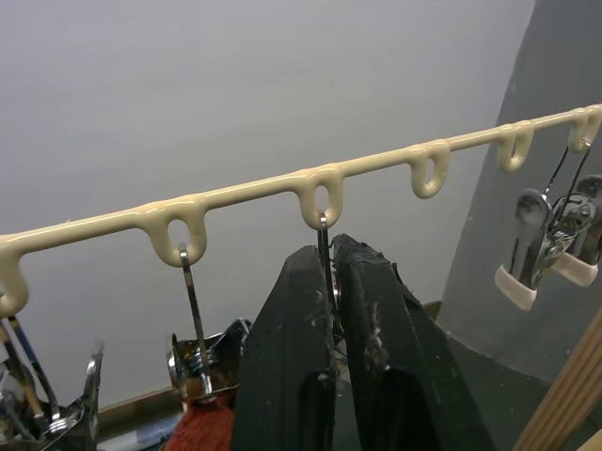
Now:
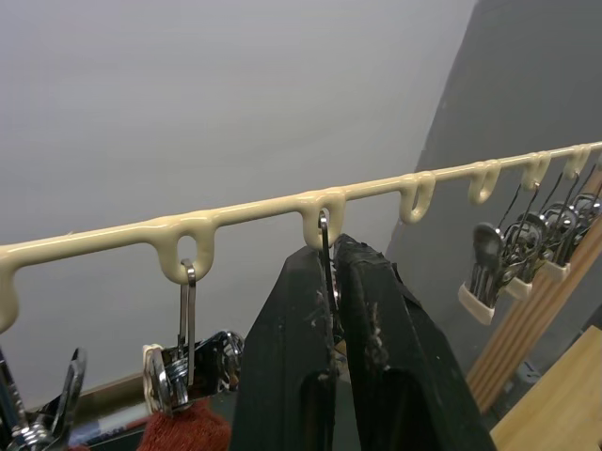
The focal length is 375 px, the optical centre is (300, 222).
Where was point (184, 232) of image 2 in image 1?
[173, 216]
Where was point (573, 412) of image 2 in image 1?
out of view
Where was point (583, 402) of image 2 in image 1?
out of view
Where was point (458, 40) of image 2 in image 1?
[527, 14]
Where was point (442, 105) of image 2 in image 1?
[511, 87]
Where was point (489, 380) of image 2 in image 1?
[581, 388]
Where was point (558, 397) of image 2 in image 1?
out of view
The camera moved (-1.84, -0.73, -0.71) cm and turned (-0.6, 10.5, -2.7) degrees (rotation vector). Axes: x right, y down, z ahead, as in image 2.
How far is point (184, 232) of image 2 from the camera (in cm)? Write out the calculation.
Same point in image 1: (173, 216)
Lens distortion: small
Corrected for the turn = (173, 216) rotated by (0.6, -10.5, 2.7) degrees = (91, 203)
Shift in x = 91 - 184 = -93 px
Pixels from centre = 91 - 300 = -209 px
Depth = (focal length * move right - pixels from centre * move ahead) / shift = (375 * (-1.84) - (-209) * (-0.71)) / (-93) = (-690 - 148.39) / (-93) = -838.39 / (-93) = 9.0 cm
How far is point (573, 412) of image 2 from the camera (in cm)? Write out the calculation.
Same point in image 1: out of view, so can't triangulate
Depth ~ 35.7 cm
